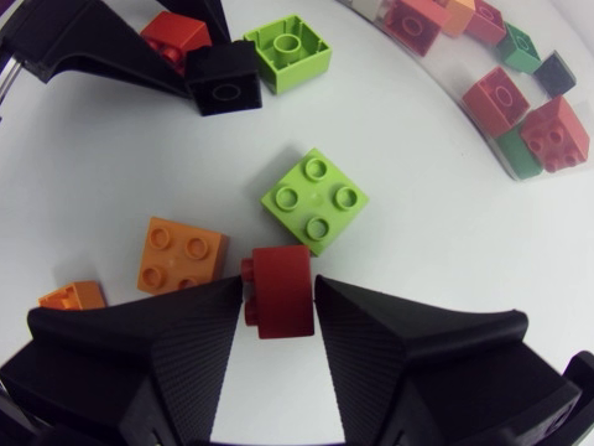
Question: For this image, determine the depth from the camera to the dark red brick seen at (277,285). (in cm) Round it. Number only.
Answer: 9

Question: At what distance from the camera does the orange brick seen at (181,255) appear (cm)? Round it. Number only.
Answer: 10

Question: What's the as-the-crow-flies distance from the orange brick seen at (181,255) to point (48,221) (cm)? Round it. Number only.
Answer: 10

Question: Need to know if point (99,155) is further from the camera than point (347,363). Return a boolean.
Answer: True

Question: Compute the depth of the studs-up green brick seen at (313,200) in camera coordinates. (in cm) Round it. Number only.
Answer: 11

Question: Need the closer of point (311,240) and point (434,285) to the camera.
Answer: point (311,240)

